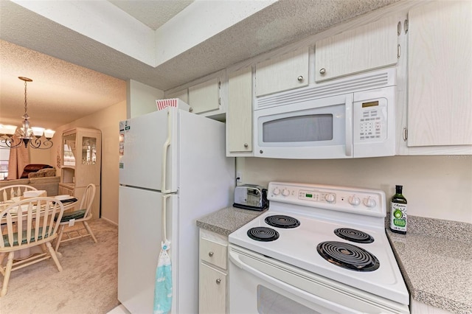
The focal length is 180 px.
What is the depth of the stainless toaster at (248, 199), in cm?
153.0
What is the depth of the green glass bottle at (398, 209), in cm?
106.2
